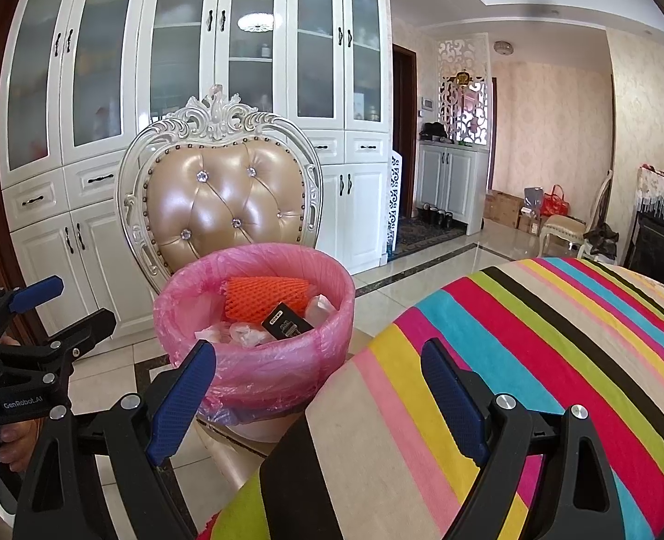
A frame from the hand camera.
Estimate how far from the lens the surface at (189, 278) is. Answer in inches. No need to be exact. Leave out the unit. 14
So how far away from us is the pink bag @ (271, 370) in this picture, in inches? No need to be exact. Leave out the unit. 10
From where the camera is, is the striped cloth @ (524, 356) the more distant one compared to the surface at (428, 165)? no
I'd like the distance from the camera to the black box. Answer in inches. No need to be exact. Leave out the unit. 13
